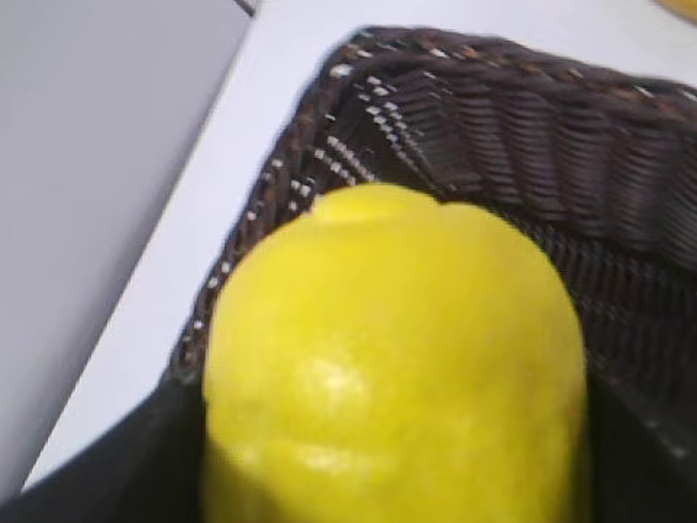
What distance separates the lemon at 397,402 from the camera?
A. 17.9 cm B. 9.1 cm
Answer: B. 9.1 cm
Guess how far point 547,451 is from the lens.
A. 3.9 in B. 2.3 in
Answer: A. 3.9 in
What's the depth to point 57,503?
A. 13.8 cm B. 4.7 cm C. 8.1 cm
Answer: C. 8.1 cm
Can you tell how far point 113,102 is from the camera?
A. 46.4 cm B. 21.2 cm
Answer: A. 46.4 cm
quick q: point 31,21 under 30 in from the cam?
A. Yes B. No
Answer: A. Yes
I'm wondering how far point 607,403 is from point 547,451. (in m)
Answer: 0.013 m
